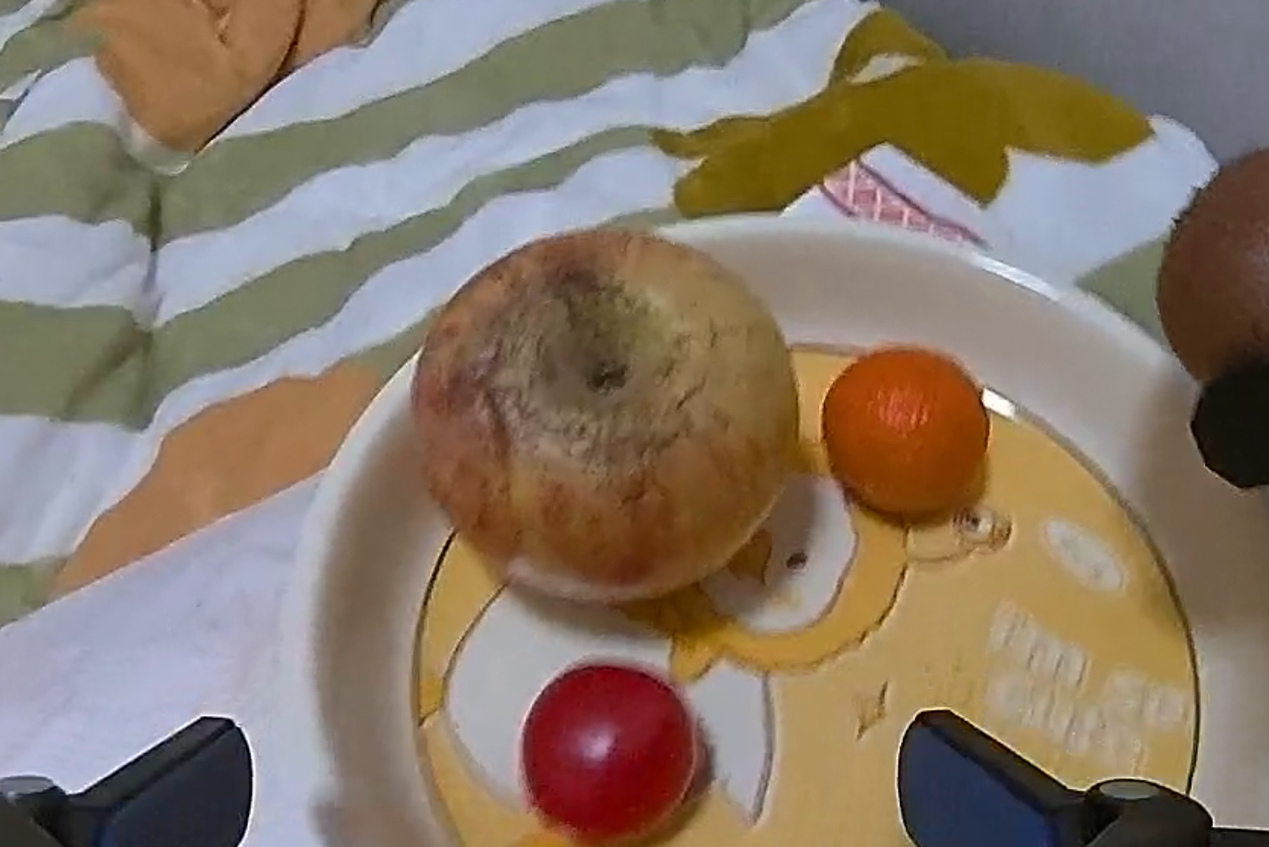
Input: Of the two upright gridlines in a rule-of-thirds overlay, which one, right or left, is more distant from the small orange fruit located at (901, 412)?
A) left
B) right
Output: A) left
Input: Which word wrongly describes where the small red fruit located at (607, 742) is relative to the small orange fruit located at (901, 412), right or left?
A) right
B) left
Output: A) right
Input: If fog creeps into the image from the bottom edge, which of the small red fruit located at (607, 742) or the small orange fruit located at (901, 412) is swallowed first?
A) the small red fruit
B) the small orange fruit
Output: A) the small red fruit
